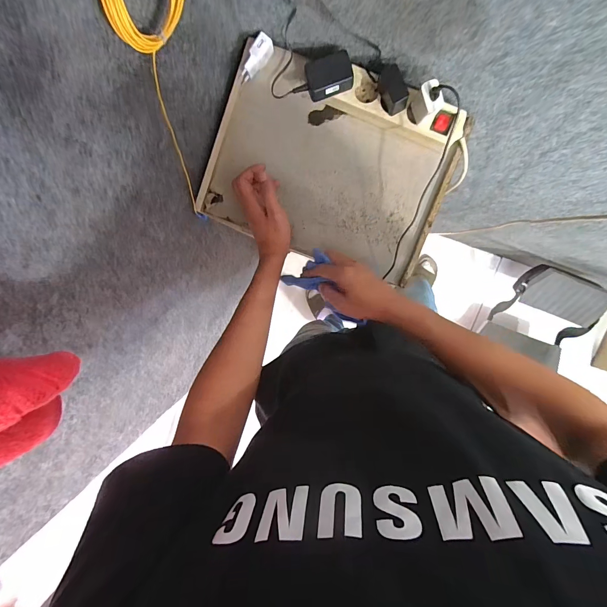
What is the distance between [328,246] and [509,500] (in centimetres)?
43.9

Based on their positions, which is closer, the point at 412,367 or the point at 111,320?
the point at 412,367

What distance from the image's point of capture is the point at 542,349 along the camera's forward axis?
124.4 centimetres

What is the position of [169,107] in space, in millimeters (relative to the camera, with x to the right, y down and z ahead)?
(-177, -259, 416)

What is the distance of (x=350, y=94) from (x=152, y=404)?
2.428 feet

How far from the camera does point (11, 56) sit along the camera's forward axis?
0.229 m

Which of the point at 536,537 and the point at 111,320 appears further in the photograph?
the point at 111,320

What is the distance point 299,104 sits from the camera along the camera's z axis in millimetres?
531

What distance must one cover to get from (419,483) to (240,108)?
0.586 metres

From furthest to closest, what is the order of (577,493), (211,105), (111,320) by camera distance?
(211,105), (111,320), (577,493)

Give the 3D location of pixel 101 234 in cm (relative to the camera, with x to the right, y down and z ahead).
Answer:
(-24.3, -8.3, 38.0)

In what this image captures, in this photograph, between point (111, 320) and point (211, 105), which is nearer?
point (111, 320)

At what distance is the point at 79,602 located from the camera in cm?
24.5

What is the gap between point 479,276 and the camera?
1477 millimetres

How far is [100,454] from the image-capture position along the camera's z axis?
57.1 centimetres

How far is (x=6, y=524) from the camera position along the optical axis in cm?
38.9

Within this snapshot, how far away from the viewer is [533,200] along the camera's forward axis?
740 millimetres

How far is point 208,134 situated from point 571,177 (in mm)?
669

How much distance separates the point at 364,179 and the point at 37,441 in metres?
0.548

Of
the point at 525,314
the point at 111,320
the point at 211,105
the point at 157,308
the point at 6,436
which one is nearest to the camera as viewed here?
the point at 6,436

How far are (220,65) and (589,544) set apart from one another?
666mm

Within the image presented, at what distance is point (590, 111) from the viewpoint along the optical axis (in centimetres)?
42.8

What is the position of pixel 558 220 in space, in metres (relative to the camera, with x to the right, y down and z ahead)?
(0.646, -0.209, 0.798)
